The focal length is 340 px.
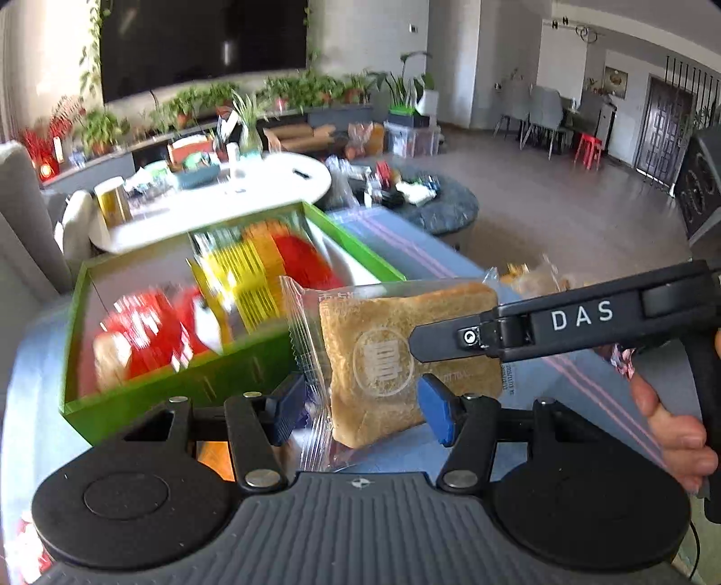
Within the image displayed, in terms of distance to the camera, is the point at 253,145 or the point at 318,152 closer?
the point at 253,145

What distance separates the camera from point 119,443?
6.0 cm

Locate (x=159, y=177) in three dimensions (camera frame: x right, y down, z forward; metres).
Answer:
(-0.635, -0.394, 0.879)

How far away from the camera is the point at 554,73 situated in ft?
11.904

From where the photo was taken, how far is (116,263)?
28.9 cm

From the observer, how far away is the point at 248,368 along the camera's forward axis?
20.9cm

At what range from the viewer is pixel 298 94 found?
2161mm

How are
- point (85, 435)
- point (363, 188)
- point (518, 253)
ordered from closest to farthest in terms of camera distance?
point (85, 435)
point (363, 188)
point (518, 253)

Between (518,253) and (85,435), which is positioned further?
(518,253)

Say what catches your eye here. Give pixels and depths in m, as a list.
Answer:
- green cardboard box [180,387]: 0.187 m

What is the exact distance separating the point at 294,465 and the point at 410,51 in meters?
3.601

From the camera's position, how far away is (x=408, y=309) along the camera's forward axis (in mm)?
160

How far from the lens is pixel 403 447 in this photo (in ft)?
0.706

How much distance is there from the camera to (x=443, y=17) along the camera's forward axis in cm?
276.3

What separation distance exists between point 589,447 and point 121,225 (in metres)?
0.966

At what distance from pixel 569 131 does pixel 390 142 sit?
2667mm

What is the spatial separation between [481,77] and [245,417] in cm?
452.9

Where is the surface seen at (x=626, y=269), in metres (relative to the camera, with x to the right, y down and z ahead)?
(1.590, -0.195, 1.558)
